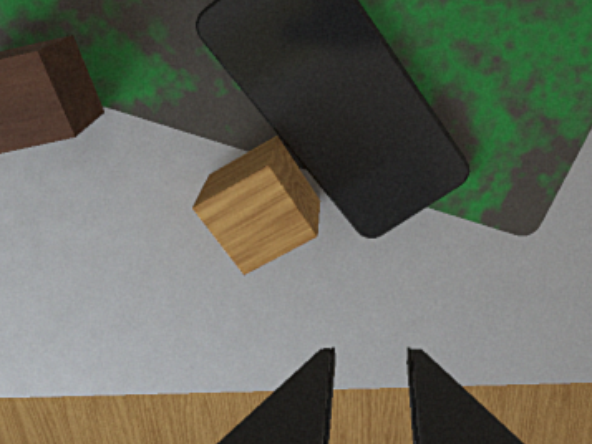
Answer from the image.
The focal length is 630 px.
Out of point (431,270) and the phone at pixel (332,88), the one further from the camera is point (431,270).
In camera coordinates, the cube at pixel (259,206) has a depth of 0.309 m.
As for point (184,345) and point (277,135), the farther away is point (184,345).
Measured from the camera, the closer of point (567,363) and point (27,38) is point (27,38).
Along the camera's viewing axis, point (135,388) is 0.424 m out.
